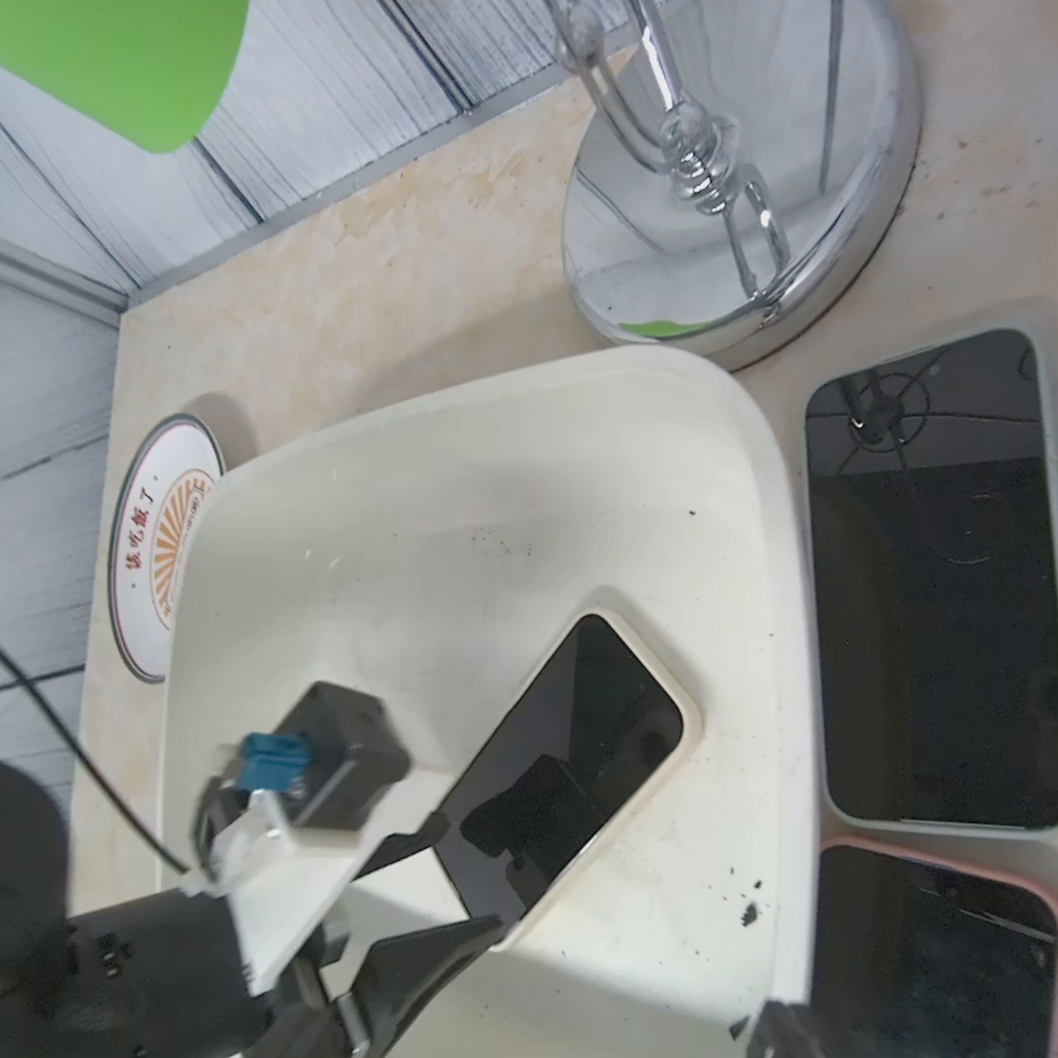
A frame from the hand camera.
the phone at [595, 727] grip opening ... 65 mm.
